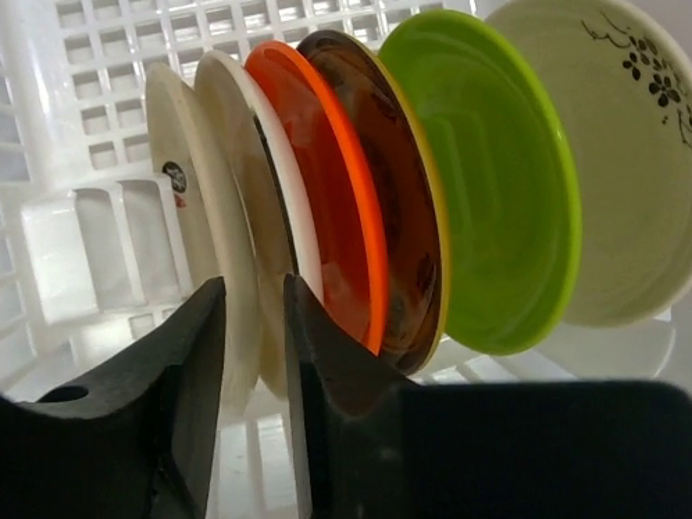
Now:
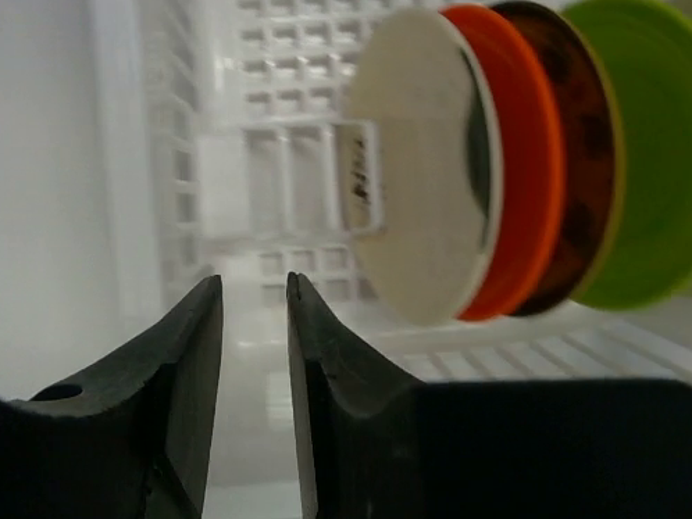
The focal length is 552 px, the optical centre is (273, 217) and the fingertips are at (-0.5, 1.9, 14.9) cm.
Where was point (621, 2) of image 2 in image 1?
[437, 19]
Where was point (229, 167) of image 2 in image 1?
[65, 236]
